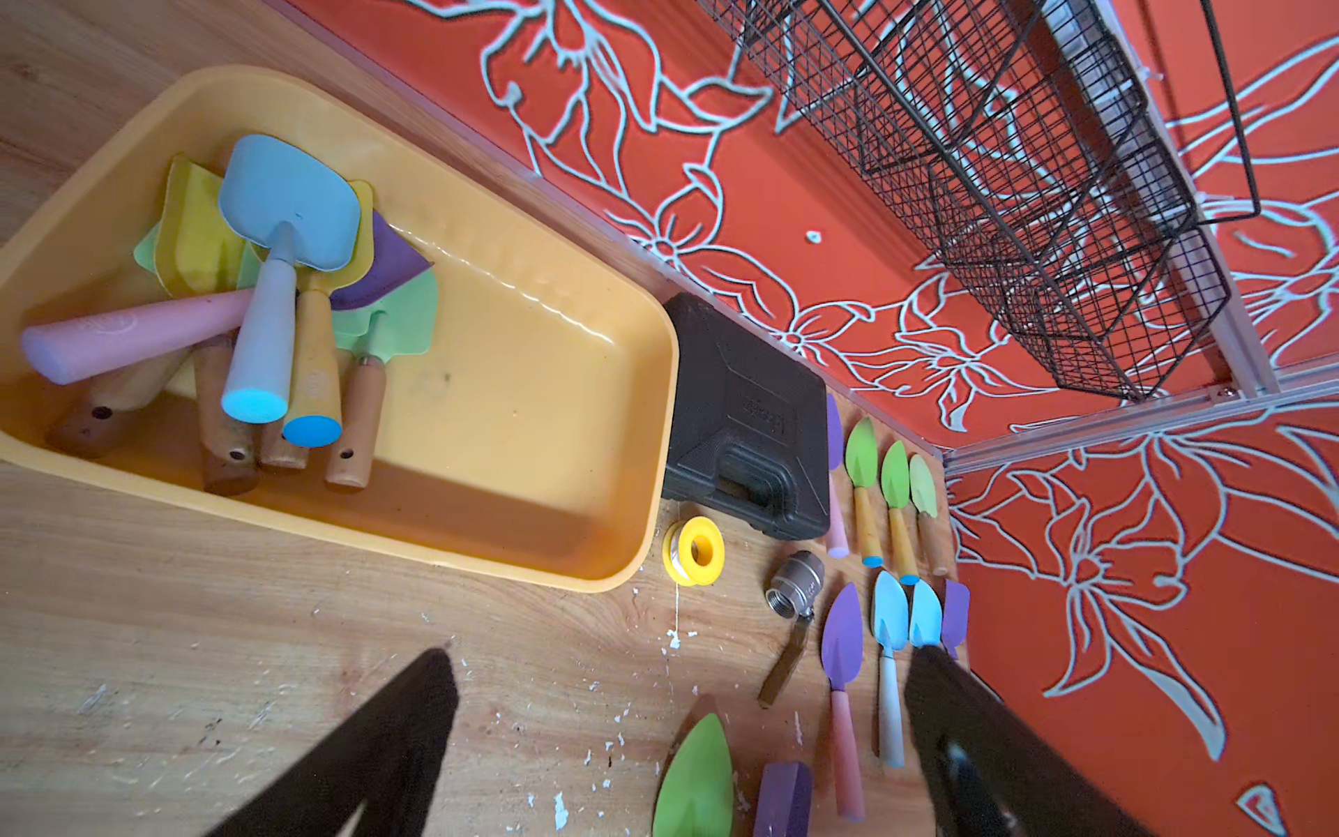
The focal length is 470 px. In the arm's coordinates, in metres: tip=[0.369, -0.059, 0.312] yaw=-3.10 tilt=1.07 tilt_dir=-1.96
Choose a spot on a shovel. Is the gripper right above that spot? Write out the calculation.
Shovel: at (290, 204)
Where the gripper would land: (407, 655)
Offset right in the image ≈ -0.133 m
Offset up in the image ≈ 0.251 m
Image right, in the arm's axes = (cos(yaw), sin(yaw)) = (cos(-3.10), sin(-3.10)) = (-0.999, -0.042)
Image up, in the arm's axes = (-sin(yaw), cos(yaw)) = (0.042, -0.999)
Move = offset right × image right + offset up × image up = -0.133 × (-0.999, -0.042) + 0.251 × (0.042, -0.999) = (0.143, -0.245) m
Goal = tip + move = (0.369, -0.059) + (0.143, -0.245) = (0.512, -0.304) m
Distance to move = √(0.143² + (-0.245)²) = 0.284 m
Lined up (within 0.02 m)? 0.284 ≥ 0.02, so no
